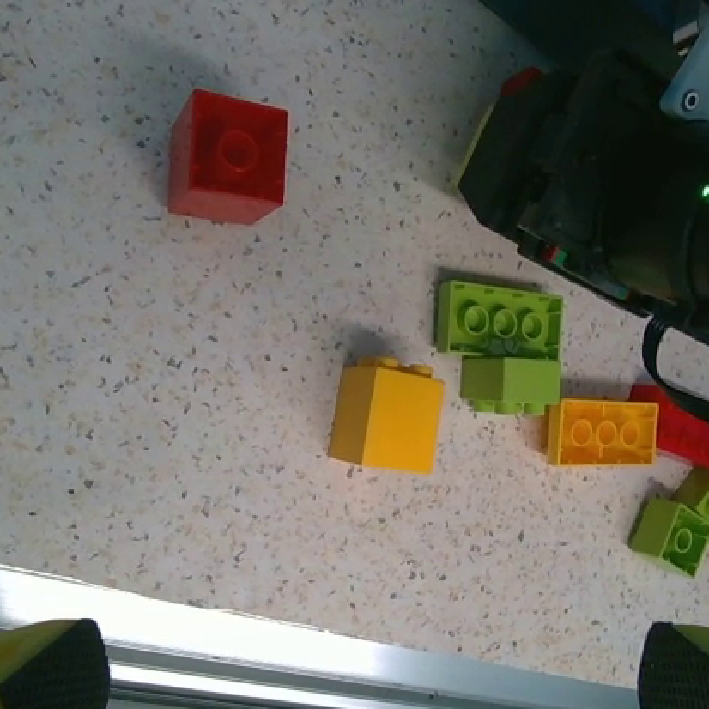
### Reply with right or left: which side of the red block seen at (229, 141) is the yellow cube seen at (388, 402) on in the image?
Right

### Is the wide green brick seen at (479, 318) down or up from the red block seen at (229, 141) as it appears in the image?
Down

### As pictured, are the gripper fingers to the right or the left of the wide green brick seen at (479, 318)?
Left

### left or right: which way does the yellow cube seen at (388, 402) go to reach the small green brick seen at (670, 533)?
Right

